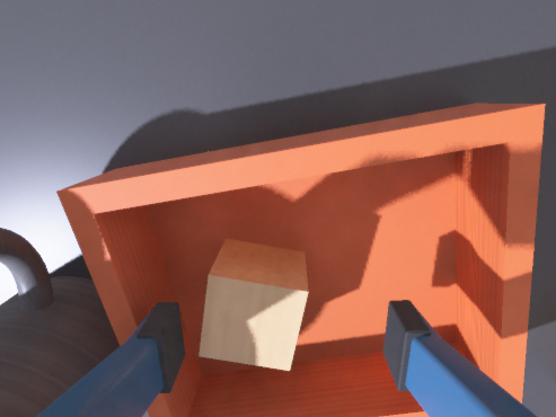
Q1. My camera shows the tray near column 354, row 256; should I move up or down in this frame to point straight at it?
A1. up

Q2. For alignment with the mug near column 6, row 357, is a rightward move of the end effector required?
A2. no

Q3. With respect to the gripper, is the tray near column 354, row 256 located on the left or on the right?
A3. right

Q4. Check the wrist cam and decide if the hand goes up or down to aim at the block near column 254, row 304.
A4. up

